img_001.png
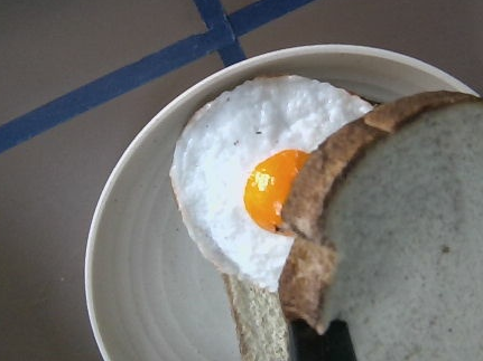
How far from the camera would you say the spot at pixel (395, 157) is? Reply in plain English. Looks like 0.141 meters.
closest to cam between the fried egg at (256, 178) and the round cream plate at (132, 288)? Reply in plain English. The fried egg is nearer.
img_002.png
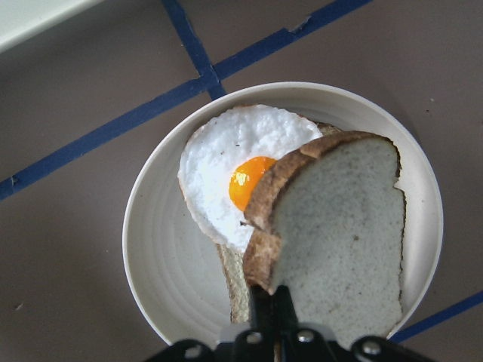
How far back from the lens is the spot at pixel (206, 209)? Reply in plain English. The camera is 0.208 meters from the spot at pixel (206, 209).
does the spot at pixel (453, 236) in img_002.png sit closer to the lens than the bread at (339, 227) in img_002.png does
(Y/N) N
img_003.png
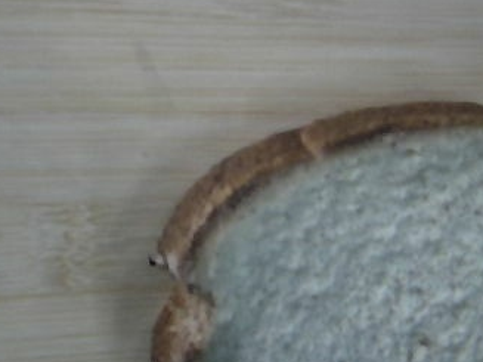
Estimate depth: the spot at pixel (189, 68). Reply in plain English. Around 0.139 meters.
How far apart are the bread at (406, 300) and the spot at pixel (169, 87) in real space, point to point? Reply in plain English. It comes to 0.066 meters.
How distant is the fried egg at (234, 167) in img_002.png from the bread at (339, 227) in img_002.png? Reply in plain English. The distance is about 0.070 meters.
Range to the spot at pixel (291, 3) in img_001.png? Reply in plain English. The depth is 0.215 meters.
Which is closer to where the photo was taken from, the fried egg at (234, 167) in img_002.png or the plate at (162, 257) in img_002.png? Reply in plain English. The fried egg, I think.
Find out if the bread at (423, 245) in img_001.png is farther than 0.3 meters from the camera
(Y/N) N
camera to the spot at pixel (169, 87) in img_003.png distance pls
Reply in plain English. 0.138 meters, roughly.
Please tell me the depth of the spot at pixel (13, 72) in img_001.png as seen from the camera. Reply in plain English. 0.221 meters.
